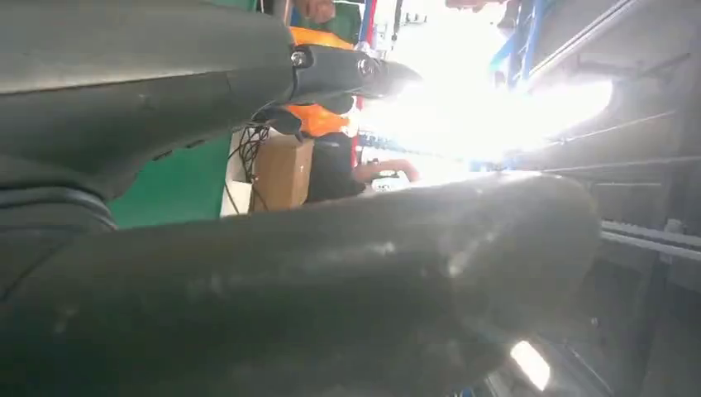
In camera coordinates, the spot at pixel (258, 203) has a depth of 102.7 cm.
